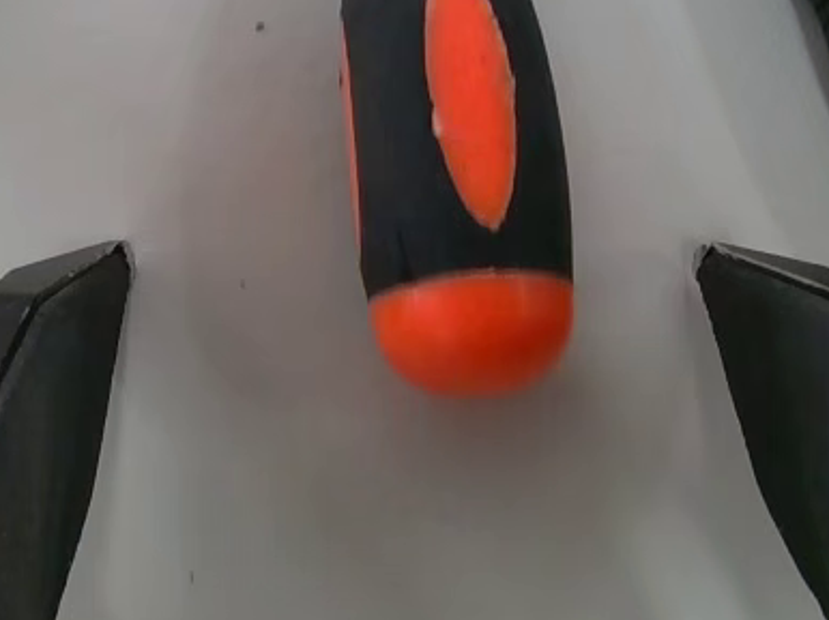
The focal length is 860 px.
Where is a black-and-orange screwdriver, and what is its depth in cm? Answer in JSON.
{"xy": [458, 146], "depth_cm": 8.9}
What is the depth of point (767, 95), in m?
0.117
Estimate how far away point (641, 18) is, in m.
0.120
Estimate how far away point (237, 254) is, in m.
0.104
